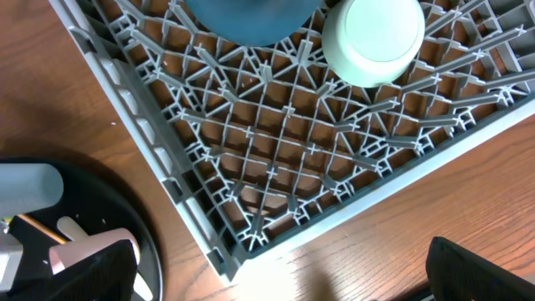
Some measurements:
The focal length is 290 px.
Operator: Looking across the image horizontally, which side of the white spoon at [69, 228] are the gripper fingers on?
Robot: right
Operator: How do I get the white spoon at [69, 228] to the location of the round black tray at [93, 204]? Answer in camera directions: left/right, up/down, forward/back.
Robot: 3.3cm to the right / 3.5cm up / 0.3cm forward
